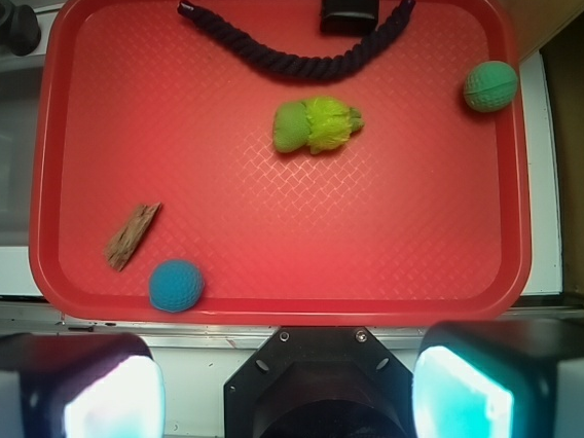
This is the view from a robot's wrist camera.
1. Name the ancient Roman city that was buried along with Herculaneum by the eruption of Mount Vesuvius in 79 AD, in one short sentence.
The city was Pompeii.
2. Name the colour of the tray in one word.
Red
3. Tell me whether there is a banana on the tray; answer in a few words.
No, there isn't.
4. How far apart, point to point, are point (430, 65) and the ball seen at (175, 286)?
About 0.285 m.
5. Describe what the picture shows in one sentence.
A red tray seen from above holds a dark twisted rope, a blue ball, a green ball, a green fuzzy toy-like object, a small piece of wood and a black object at the top edge, with parts of a gripper visible at the bottom.
